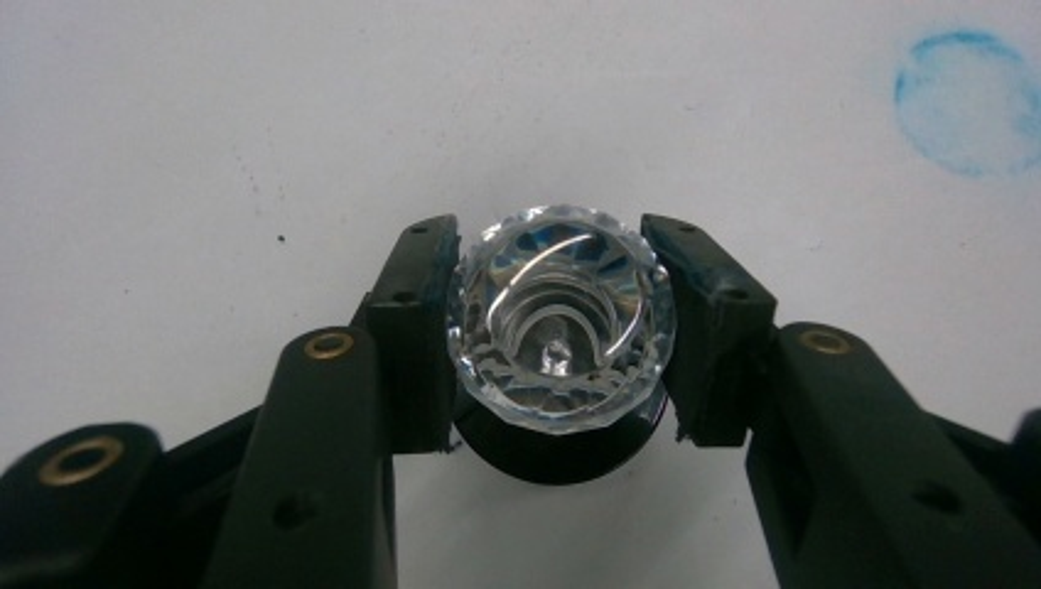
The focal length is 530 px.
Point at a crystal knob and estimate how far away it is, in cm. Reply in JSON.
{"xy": [561, 312], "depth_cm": 9.5}
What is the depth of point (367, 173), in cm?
16.4
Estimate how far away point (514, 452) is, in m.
0.114
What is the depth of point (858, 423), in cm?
6.1
